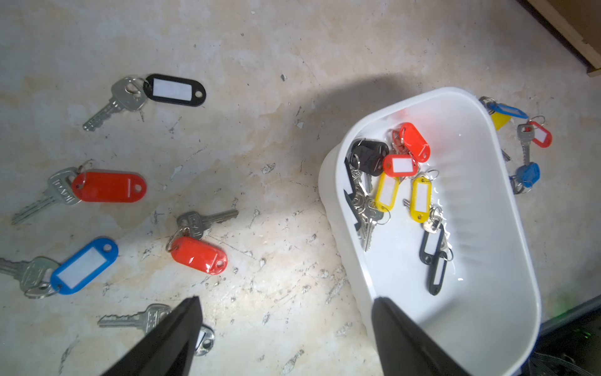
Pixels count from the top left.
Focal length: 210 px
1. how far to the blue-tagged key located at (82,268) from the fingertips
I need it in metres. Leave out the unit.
0.178
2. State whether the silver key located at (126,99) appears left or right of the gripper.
left
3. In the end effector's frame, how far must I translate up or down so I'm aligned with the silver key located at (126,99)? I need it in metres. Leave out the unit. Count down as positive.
-0.071
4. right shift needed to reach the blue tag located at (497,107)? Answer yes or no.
yes
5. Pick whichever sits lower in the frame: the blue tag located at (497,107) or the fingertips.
the fingertips
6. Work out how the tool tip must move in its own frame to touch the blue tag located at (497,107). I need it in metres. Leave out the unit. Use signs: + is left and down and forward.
(-0.267, -0.052, 0.226)
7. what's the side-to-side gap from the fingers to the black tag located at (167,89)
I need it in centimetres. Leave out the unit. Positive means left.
10.8
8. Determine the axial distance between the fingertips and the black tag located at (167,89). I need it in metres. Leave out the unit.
0.135
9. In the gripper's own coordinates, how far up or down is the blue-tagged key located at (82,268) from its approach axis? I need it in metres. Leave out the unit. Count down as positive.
0.038
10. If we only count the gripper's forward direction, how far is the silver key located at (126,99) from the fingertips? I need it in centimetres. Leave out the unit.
12.4
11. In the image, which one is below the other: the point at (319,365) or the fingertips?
the point at (319,365)
